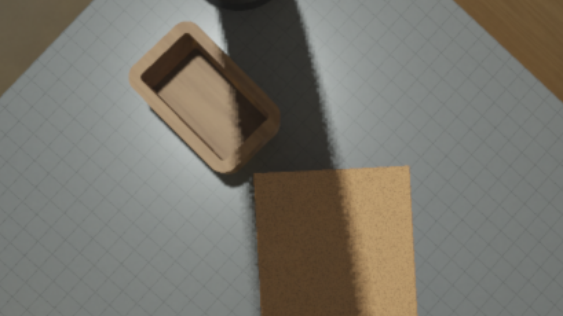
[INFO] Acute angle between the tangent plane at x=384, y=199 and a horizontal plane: 0°
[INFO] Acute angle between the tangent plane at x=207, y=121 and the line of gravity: 90°
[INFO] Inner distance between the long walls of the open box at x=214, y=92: 5 cm
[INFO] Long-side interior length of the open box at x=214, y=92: 9 cm
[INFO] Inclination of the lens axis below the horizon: 87°
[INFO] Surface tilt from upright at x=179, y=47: 1°
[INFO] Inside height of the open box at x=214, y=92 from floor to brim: 4 cm
